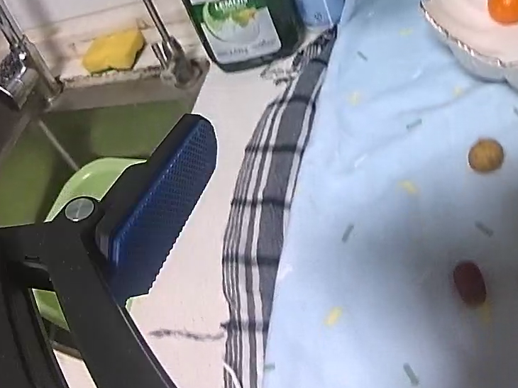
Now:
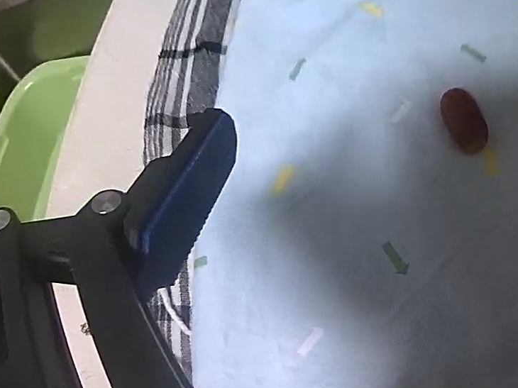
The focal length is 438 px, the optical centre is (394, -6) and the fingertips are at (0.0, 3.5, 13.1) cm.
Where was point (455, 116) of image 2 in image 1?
[463, 281]
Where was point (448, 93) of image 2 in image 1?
[460, 263]
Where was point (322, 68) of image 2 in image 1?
[366, 233]
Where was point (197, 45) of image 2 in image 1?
[264, 197]
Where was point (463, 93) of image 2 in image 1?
[471, 264]
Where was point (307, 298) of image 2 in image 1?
out of view
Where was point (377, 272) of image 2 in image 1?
[398, 383]
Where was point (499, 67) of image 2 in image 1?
[503, 241]
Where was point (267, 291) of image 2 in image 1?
out of view
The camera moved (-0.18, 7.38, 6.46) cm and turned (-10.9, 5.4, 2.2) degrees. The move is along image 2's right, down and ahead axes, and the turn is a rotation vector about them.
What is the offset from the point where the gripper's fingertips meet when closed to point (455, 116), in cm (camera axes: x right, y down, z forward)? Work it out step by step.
Match in image 1: (463, 281)
Lens distortion: too large to triangulate
Depth ≈ 18.7 cm
Right of the camera ≈ 2.7 cm
Down from the camera ≈ 5.4 cm
From the fingertips = (right, down, depth) - fingertips = (2.7, 5.4, 18.7) - (0.0, 3.5, 13.1) = (2.7, 1.9, 5.6) cm
Is that point where the fingertips would close? no
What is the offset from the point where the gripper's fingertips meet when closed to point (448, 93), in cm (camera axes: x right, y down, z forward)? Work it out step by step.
Match in image 1: (460, 263)
Lens distortion: too large to triangulate
Depth ≈ 19.6 cm
Right of the camera ≈ 2.5 cm
Down from the camera ≈ 4.6 cm
From the fingertips = (right, down, depth) - fingertips = (2.5, 4.6, 19.6) - (0.0, 3.5, 13.1) = (2.5, 1.1, 6.5) cm
Is that point where the fingertips would close? no
